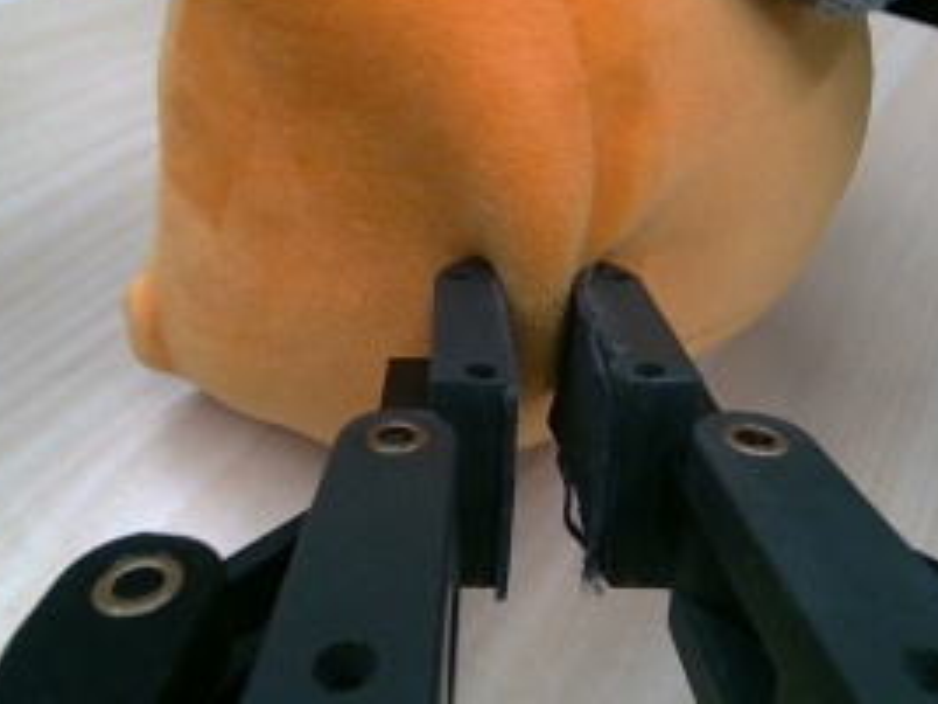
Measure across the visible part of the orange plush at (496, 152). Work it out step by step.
Actual size ≈ 12.3 cm
Edge pixels: (161, 147), (851, 158)
Apparent size = √((851 − 161)² + (158 − 147)²) = 690 px
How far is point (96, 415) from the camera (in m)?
0.157
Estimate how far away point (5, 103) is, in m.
0.241
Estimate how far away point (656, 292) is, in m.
0.120
